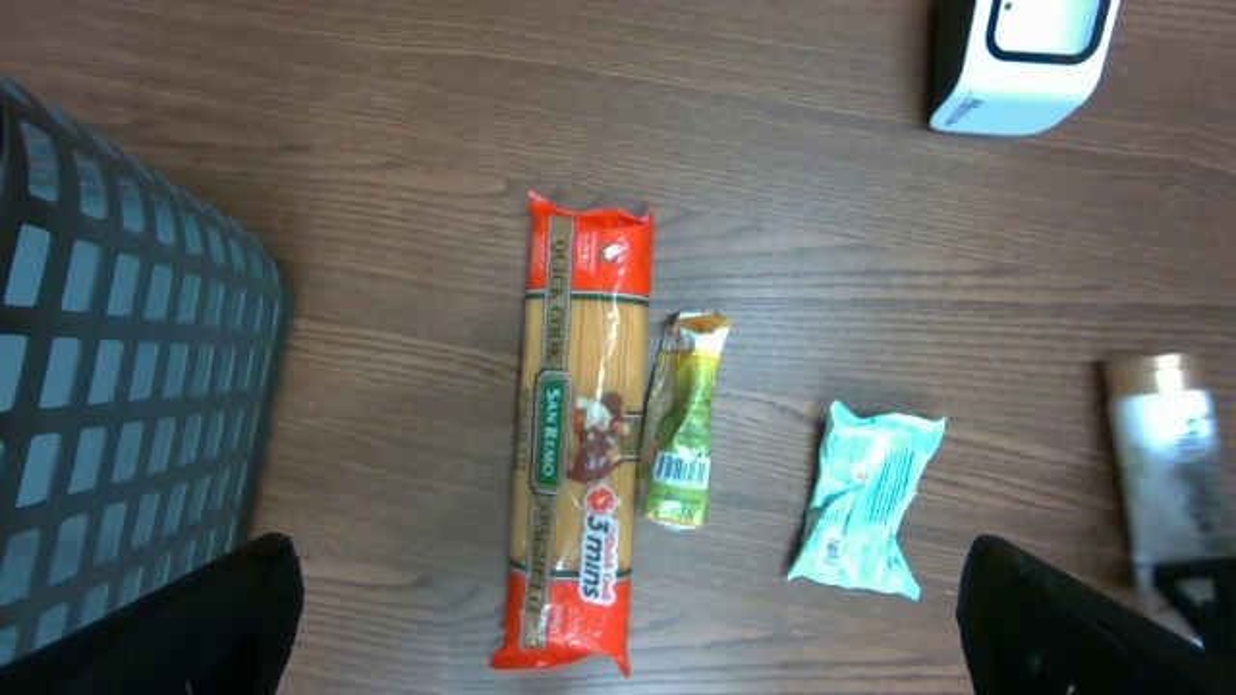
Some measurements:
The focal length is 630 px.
straight-line distance the teal packet seen at (x=871, y=497) to the pasta pack seen at (x=576, y=454): 20 centimetres
estimated depth of the teal packet seen at (x=871, y=497): 42 centimetres
the green sachet seen at (x=684, y=419) estimated length: 14 centimetres
